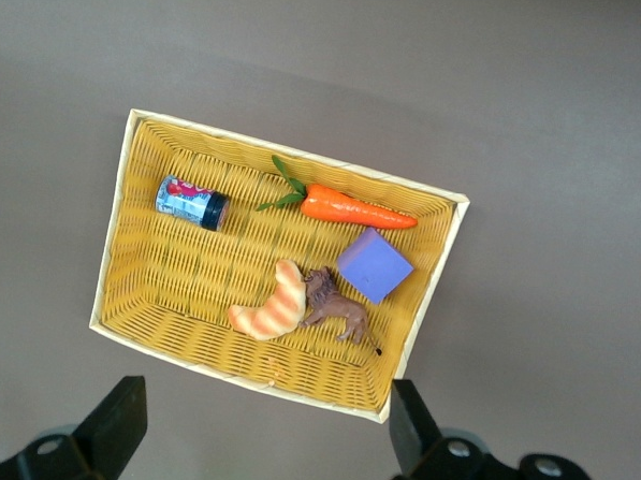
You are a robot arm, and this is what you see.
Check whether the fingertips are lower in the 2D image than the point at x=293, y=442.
no
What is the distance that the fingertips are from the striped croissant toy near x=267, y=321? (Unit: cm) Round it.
36 centimetres
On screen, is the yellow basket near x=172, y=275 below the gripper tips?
no
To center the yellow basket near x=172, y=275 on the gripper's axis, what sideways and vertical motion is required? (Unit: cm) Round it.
16 centimetres left, 4 centimetres down
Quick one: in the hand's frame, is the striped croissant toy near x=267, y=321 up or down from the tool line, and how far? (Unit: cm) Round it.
9 centimetres down
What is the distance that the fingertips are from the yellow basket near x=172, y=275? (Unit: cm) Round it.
42 centimetres
